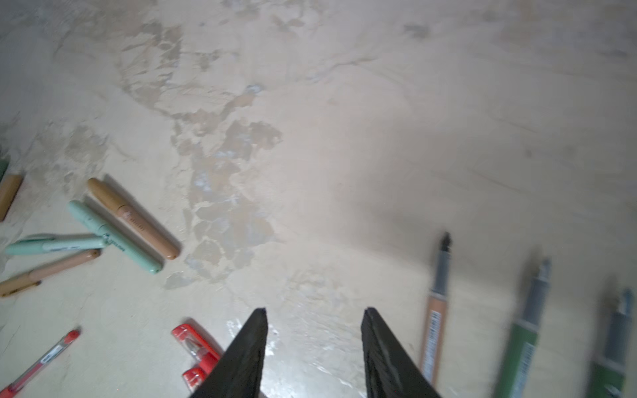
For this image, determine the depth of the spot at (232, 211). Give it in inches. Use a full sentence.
The spot at (232, 211) sits 8.2in from the camera.
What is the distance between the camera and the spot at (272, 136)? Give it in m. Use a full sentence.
The distance between the lens and the spot at (272, 136) is 0.214m.
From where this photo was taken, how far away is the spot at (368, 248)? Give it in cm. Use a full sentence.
The camera sees the spot at (368, 248) at a depth of 17.6cm.
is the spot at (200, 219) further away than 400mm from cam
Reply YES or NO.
NO
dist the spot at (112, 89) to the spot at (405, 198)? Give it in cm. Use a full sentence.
The straight-line distance between the spot at (112, 89) and the spot at (405, 198) is 36.1cm.
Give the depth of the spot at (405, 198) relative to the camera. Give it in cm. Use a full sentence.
The spot at (405, 198) lies at roughly 17.6cm from the camera.
